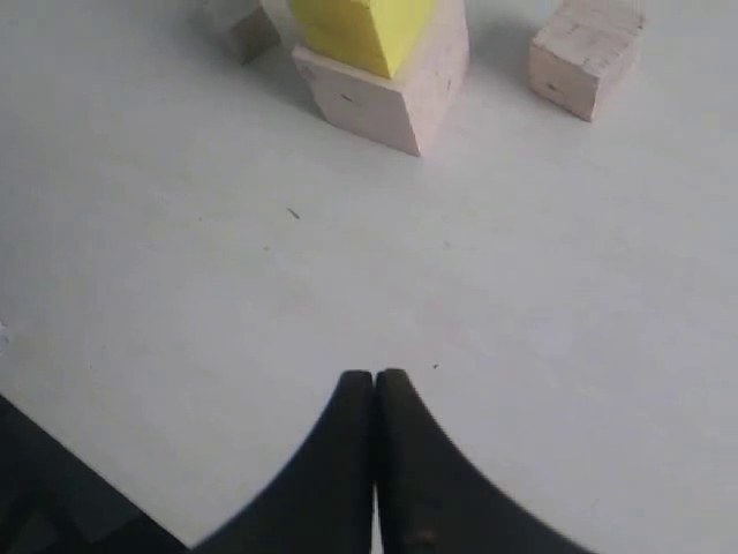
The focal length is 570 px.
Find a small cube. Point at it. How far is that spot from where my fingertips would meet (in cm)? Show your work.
Where the fingertips would meet: at (374, 415), depth: about 12.0 cm
Small cube: at (586, 58), depth: about 33.9 cm
Forward = object depth - fingertip depth = 33.9 - 12.0 = 21.9 cm
Right of the fingertips: about 12.8 cm
Down from the fingertips: about -15.0 cm
Distance = sqrt(forward^2 + right^2 + down^2) = sqrt(21.9^2 + 12.8^2 + (-15.0)^2) = 29.5 cm
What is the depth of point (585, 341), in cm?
33.6
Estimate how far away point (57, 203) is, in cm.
47.5
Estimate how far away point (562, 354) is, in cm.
33.7
